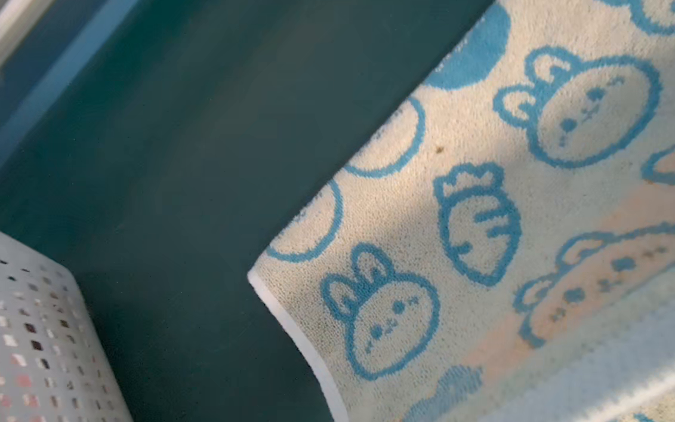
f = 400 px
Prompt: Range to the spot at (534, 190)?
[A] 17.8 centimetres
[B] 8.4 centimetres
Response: A

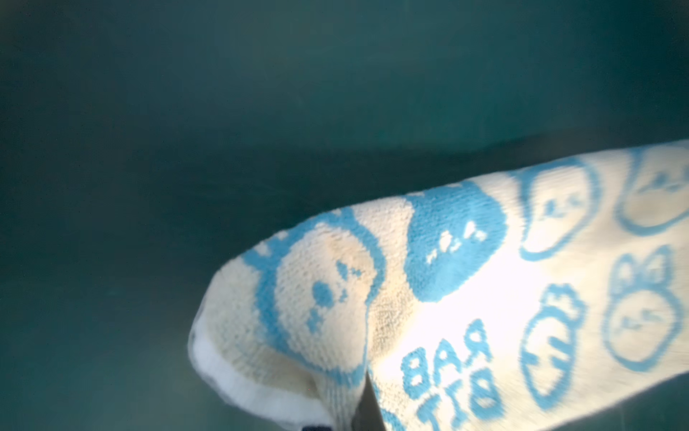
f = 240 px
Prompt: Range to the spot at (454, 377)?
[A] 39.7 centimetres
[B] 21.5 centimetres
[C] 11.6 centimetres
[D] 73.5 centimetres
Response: C

